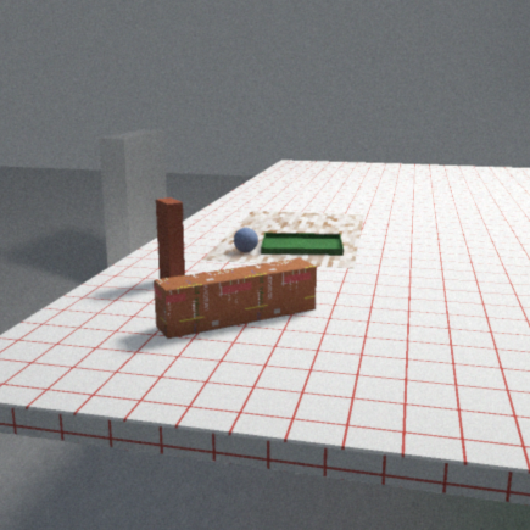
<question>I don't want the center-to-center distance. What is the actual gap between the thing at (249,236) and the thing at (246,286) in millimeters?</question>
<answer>Approx. 208 millimeters</answer>
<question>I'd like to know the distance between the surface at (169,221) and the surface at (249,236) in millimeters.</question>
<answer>Approx. 187 millimeters</answer>
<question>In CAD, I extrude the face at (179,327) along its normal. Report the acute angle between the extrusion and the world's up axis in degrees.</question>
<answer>Approx. 90°</answer>
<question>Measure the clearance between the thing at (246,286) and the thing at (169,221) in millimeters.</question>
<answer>Approx. 122 millimeters</answer>
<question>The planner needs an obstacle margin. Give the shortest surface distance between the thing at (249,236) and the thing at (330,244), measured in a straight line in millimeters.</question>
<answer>Approx. 6 millimeters</answer>
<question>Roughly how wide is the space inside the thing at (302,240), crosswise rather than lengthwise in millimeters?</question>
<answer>Approx. 95 millimeters</answer>
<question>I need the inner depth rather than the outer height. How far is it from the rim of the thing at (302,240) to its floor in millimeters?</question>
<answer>Approx. 10 millimeters</answer>
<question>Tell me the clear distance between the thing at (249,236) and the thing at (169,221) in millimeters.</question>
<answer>Approx. 136 millimeters</answer>
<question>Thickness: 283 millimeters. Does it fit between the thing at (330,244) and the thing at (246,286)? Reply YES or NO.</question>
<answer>NO</answer>
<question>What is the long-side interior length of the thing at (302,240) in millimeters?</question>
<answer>Approx. 126 millimeters</answer>
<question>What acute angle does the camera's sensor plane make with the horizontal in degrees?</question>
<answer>Approx. 73°</answer>
